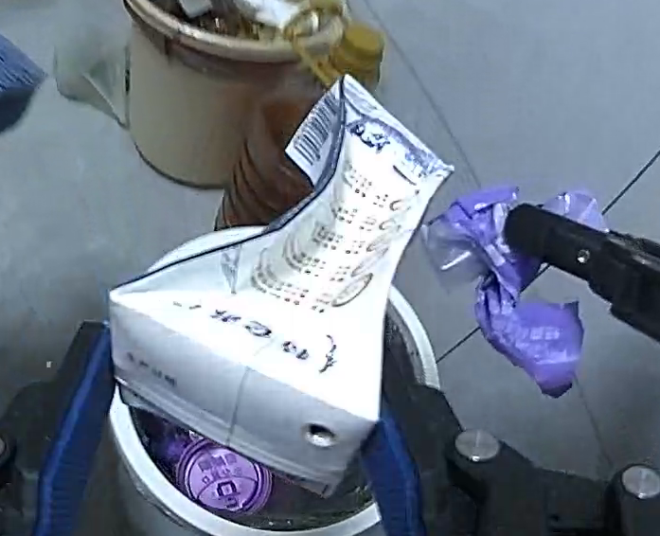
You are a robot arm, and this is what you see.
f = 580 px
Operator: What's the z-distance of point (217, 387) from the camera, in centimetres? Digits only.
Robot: 10.4
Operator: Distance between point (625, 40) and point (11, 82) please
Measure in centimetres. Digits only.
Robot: 41.1
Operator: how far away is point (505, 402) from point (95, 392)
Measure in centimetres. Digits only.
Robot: 49.0
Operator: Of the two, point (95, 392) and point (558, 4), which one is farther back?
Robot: point (558, 4)
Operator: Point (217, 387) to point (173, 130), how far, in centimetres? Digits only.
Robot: 64.3
